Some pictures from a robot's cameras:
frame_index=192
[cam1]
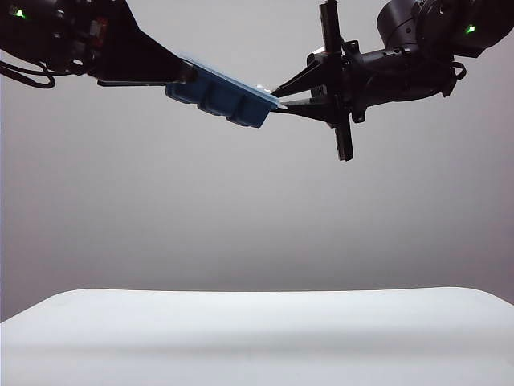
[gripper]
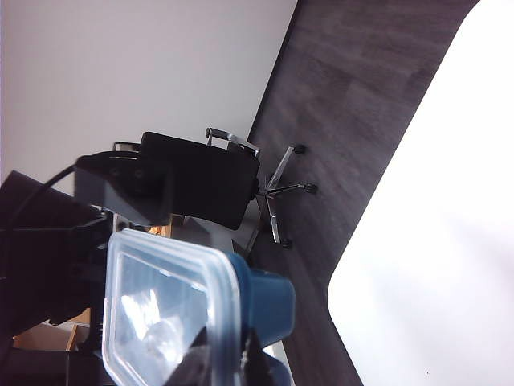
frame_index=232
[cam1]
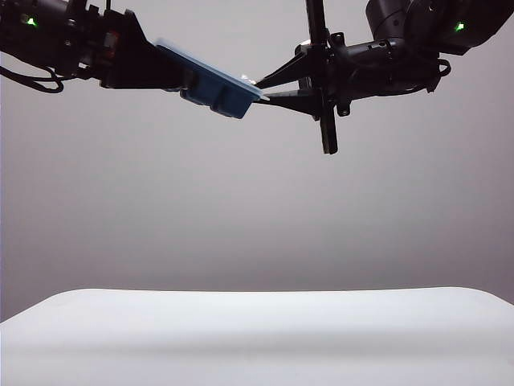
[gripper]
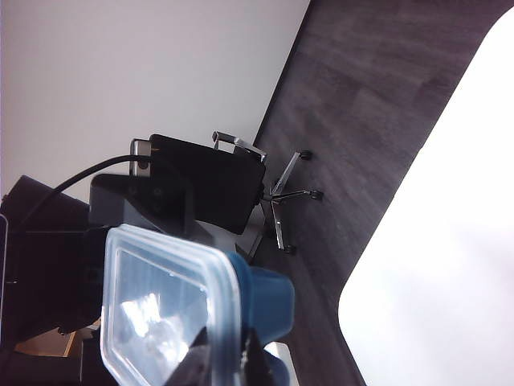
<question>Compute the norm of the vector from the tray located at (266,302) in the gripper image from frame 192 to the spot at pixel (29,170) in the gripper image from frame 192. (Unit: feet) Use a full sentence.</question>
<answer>The distance separating the tray located at (266,302) in the gripper image from frame 192 and the spot at pixel (29,170) in the gripper image from frame 192 is roughly 11.7 feet.</answer>
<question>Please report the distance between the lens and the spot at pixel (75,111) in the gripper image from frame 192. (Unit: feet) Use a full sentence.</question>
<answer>The picture puts the spot at pixel (75,111) in the gripper image from frame 192 at a depth of 9.8 feet.</answer>
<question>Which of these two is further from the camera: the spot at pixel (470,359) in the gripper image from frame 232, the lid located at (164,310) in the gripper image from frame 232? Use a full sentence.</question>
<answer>When the spot at pixel (470,359) in the gripper image from frame 232 and the lid located at (164,310) in the gripper image from frame 232 are compared by camera distance, the farther is the spot at pixel (470,359) in the gripper image from frame 232.</answer>
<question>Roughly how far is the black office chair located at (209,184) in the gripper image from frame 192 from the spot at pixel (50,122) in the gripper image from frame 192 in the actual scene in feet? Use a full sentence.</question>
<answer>In the real scene, the black office chair located at (209,184) in the gripper image from frame 192 and the spot at pixel (50,122) in the gripper image from frame 192 are separated by 5.7 feet, point to point.</answer>
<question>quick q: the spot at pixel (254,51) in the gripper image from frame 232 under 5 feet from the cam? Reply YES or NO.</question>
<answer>NO</answer>
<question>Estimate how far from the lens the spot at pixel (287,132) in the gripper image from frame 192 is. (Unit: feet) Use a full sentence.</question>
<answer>Relative to the camera, the spot at pixel (287,132) in the gripper image from frame 192 sits at a depth of 9.4 feet.</answer>
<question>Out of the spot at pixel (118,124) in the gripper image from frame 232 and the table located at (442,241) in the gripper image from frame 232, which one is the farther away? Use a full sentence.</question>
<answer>Of the two, the spot at pixel (118,124) in the gripper image from frame 232 and the table located at (442,241) in the gripper image from frame 232, the farther is the spot at pixel (118,124) in the gripper image from frame 232.</answer>
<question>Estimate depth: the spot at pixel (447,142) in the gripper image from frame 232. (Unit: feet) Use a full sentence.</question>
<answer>The picture puts the spot at pixel (447,142) in the gripper image from frame 232 at a depth of 1.4 feet.</answer>
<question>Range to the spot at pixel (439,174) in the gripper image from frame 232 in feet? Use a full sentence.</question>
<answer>Relative to the camera, the spot at pixel (439,174) in the gripper image from frame 232 sits at a depth of 1.4 feet.</answer>
